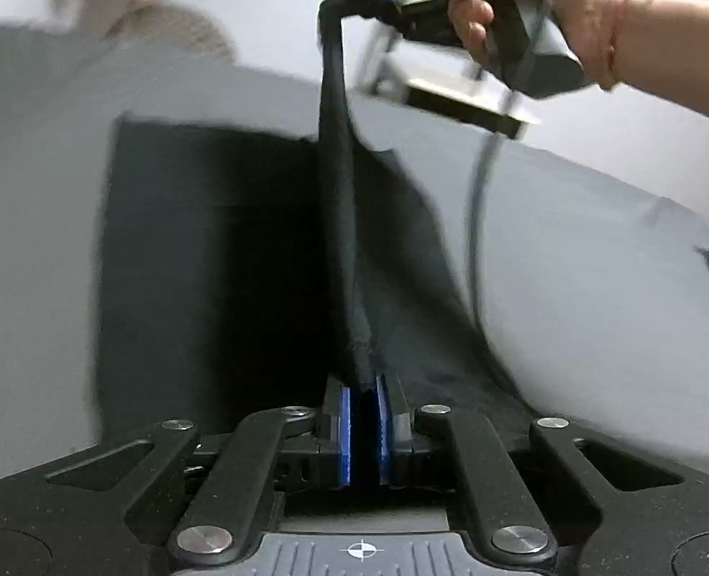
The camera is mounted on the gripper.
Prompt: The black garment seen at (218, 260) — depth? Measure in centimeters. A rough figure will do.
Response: 30

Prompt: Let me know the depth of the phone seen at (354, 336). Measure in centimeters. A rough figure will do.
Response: not in view

